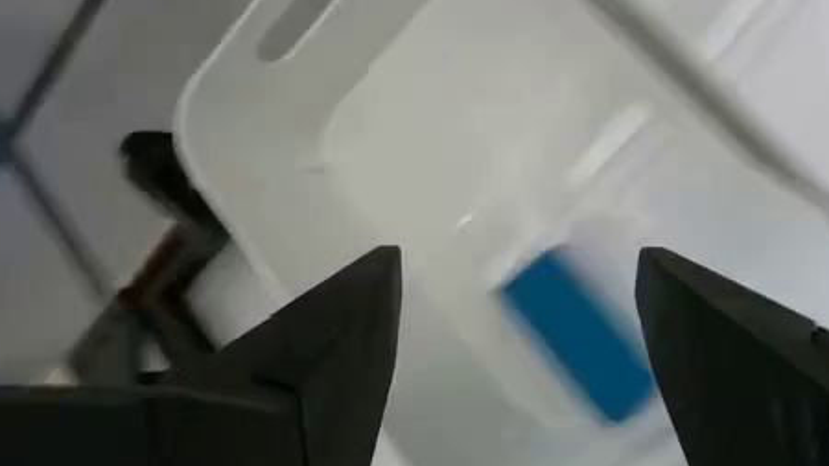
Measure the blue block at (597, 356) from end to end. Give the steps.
Real size ~ 6.5 cm
Edges: (527, 269), (638, 406)
Apparent size = sqrt((638 - 527)**2 + (406 - 269)**2) = 176 px
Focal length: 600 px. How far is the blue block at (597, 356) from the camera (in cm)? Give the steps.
Distance from the camera = focal length * real size / apparent size = 600 * 6.5 / 176 = 22.2 cm
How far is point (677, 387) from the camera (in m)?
0.089
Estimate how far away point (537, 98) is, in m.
0.251
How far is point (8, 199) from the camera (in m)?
1.601
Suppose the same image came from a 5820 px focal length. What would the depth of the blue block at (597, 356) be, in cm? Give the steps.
Distance from the camera = focal length * real size / apparent size = 5820 * 6.5 / 176 = 214.9 cm
